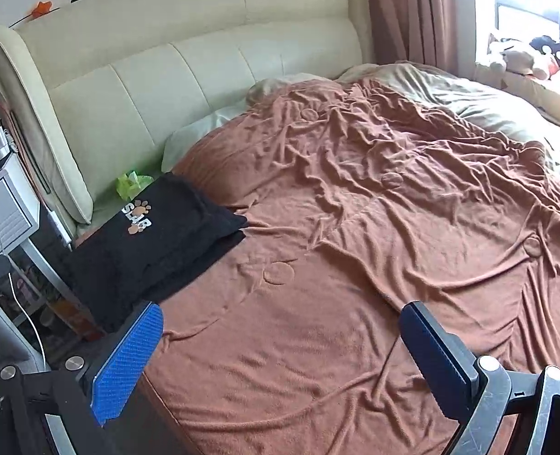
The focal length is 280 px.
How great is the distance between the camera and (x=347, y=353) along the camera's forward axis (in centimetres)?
38.4

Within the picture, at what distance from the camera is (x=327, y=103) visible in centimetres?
84.2

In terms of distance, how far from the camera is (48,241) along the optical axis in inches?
26.42

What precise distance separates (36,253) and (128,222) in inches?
11.80

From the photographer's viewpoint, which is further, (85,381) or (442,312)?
(442,312)

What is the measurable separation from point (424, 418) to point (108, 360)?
1.156 feet

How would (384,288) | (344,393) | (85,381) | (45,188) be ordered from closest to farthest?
(85,381), (344,393), (384,288), (45,188)

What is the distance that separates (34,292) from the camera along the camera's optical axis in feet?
2.531

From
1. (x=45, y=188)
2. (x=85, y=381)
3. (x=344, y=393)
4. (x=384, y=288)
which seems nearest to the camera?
(x=85, y=381)

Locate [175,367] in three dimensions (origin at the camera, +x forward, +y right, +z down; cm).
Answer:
(37.0, -15.0, 20.1)

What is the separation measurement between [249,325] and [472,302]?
37.1 centimetres

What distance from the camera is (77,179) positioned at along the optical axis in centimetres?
77.7

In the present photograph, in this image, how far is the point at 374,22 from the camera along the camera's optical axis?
138.9cm

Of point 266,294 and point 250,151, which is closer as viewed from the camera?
point 266,294

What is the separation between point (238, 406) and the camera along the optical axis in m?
0.317

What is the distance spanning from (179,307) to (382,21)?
5.836 ft

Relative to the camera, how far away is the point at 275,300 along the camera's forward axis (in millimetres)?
476

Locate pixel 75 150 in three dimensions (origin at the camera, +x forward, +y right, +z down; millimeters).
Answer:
(799, -695, -261)

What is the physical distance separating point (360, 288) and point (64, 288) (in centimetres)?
81.1

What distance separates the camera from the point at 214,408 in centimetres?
31.6

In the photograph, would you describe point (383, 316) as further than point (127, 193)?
No

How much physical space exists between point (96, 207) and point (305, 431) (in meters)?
0.984

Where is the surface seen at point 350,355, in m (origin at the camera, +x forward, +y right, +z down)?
(0.380, 0.099, 0.181)
